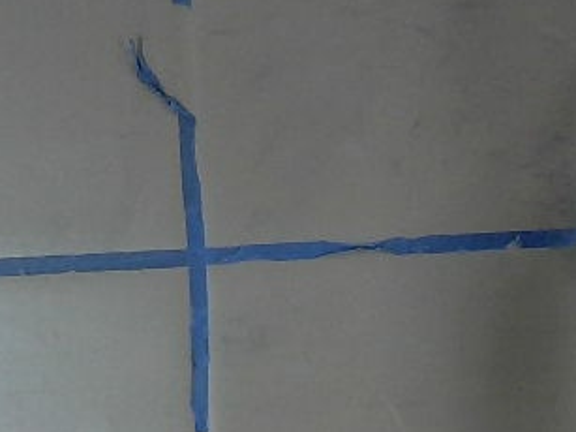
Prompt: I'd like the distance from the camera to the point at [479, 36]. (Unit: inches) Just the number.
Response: 19.1

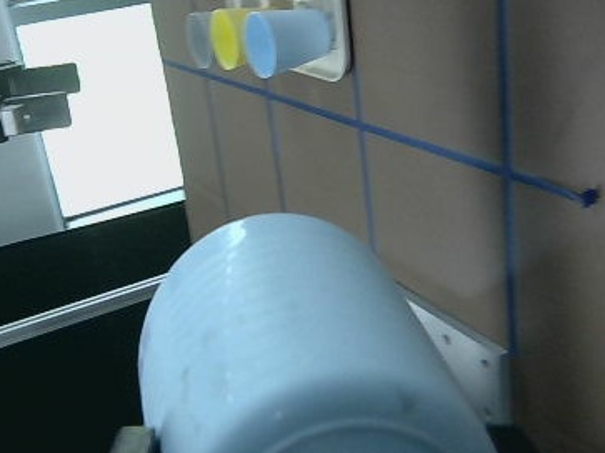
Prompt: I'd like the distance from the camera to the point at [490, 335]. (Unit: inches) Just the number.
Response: 31.7

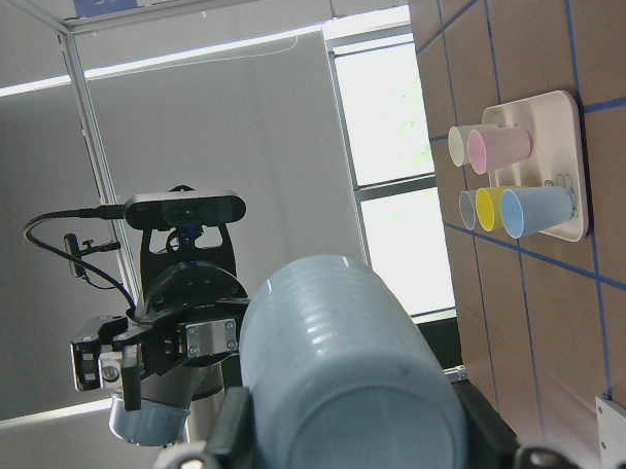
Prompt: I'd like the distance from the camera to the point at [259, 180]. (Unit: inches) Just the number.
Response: 92.0

